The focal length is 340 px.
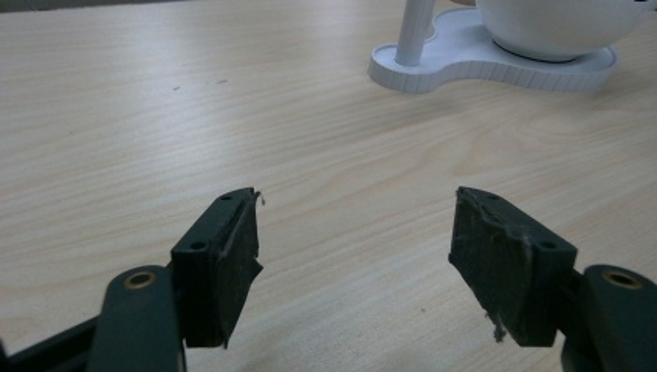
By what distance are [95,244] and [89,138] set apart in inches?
3.15

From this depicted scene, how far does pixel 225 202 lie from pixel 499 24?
284 mm

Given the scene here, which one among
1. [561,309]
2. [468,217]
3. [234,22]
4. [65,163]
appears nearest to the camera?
[561,309]

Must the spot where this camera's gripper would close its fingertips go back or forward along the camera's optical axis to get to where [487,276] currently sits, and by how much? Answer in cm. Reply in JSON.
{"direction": "back", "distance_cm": 3.1}

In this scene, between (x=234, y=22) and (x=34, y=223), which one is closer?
(x=34, y=223)

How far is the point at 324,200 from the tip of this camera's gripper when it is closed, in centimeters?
5.7

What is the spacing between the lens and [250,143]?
198mm

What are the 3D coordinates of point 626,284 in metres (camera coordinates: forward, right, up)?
(0.063, 0.056, -0.018)

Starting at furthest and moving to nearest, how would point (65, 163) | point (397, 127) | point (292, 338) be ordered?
point (397, 127) > point (65, 163) > point (292, 338)

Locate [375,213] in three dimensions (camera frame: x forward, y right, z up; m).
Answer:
(0.167, 0.023, -0.013)

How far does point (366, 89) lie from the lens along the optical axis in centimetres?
25.6

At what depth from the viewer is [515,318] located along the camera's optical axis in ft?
0.235

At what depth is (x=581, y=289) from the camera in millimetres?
63

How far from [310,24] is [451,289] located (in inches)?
11.98

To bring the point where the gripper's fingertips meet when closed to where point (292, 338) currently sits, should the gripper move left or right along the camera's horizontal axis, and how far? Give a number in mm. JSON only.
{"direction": "left", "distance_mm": 23}

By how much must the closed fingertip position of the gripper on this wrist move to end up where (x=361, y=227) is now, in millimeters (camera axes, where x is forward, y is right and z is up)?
(46, 6, -12)

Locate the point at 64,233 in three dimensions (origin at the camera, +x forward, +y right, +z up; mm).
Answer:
(144, -114, -20)

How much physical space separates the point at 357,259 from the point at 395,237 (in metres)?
0.023

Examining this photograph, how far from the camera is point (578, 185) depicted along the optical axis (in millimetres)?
194

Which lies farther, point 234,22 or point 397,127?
point 234,22

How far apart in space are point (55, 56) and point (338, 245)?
27.0 centimetres

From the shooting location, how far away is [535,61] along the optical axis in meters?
0.282

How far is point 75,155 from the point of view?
0.589 feet

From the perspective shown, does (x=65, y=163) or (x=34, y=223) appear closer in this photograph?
(x=34, y=223)

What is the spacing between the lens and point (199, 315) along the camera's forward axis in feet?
0.227

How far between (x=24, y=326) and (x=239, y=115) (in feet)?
0.483

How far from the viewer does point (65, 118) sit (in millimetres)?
201
